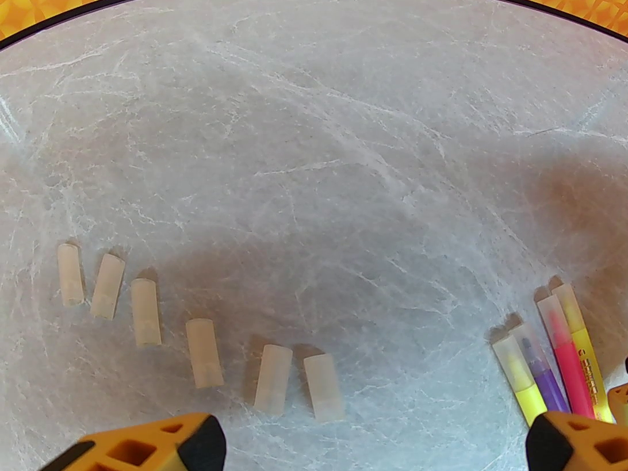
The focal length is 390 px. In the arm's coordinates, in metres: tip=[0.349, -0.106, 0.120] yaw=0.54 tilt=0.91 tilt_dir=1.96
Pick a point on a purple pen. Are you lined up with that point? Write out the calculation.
Purple pen: at (527, 340)
Where the gripper would land if it went straight down: (307, 411)
Gap right in the image ≈ 0.134 m
Gap up in the image ≈ 0.037 m
Image right, in the arm's axes = (cos(yaw), sin(yaw)) = (cos(0.54), sin(0.54)) = (0.858, 0.514)
Image up, in the arm's axes = (-sin(yaw), cos(yaw)) = (-0.514, 0.858)
Move = gap right × image right + gap up × image up = 0.134 × (0.858, 0.514) + 0.037 × (-0.514, 0.858) = (0.096, 0.101) m
Goal = tip + move = (0.349, -0.106) + (0.096, 0.101) = (0.445, -0.005) m
Distance to move = √(0.096² + 0.101²) = 0.139 m
Lined up (within 0.02 m)? 0.139 ≥ 0.02, so no
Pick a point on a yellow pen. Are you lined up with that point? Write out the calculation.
Yellow pen: at (509, 355)
Where the gripper would land if it went straight down: (307, 411)
Gap right in the image ≈ 0.120 m
Gap up in the image ≈ 0.029 m
Image right, in the arm's axes = (cos(yaw), sin(yaw)) = (cos(0.54), sin(0.54)) = (0.858, 0.514)
Image up, in the arm's axes = (-sin(yaw), cos(yaw)) = (-0.514, 0.858)
Move = gap right × image right + gap up × image up = 0.120 × (0.858, 0.514) + 0.029 × (-0.514, 0.858) = (0.088, 0.087) m
Goal = tip + move = (0.349, -0.106) + (0.088, 0.087) = (0.437, -0.019) m
Distance to move = √(0.088² + 0.087²) = 0.124 m
Lined up (within 0.02 m)? 0.124 ≥ 0.02, so no
